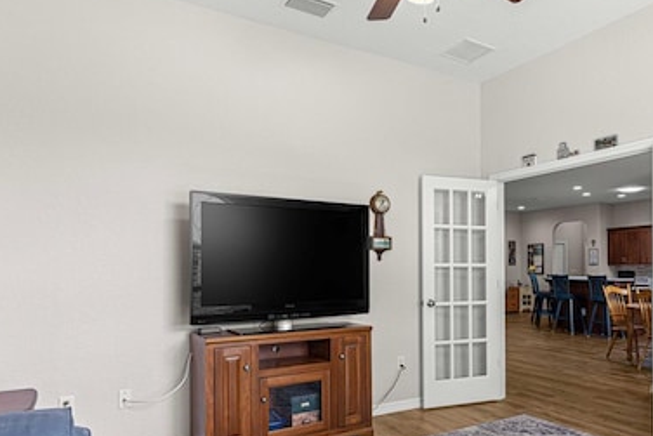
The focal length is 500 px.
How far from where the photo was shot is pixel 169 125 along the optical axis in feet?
11.5

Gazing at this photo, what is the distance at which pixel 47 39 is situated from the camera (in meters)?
3.27

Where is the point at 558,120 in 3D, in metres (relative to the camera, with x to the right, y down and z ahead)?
(1.89, -0.79, 3.88)

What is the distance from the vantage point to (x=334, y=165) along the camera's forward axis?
403cm

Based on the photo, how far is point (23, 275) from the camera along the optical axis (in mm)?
3070

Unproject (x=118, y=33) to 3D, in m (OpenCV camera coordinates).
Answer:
(-1.26, -1.13, 3.45)

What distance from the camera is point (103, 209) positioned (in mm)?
3284

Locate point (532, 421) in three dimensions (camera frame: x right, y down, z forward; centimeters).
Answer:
(159, 157, 353)

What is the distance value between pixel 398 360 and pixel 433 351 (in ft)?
1.06

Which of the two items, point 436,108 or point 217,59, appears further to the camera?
point 436,108

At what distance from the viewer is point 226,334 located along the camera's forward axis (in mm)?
3234

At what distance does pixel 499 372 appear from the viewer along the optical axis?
14.1 feet

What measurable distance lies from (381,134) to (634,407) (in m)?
3.16

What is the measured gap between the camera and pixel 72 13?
11.0 feet

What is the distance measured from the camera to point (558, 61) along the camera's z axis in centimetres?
392

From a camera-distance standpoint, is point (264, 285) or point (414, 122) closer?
point (264, 285)

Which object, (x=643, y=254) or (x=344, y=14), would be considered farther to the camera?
(x=643, y=254)

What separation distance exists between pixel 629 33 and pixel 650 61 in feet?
0.93

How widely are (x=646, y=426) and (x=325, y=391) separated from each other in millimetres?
2395

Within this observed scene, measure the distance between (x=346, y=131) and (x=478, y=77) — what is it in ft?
4.86

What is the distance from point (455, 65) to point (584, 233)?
8302 mm

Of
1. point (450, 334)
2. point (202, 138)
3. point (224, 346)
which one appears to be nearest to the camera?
point (224, 346)

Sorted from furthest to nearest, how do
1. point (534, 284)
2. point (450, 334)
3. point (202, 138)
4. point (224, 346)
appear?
point (534, 284) > point (450, 334) > point (202, 138) > point (224, 346)
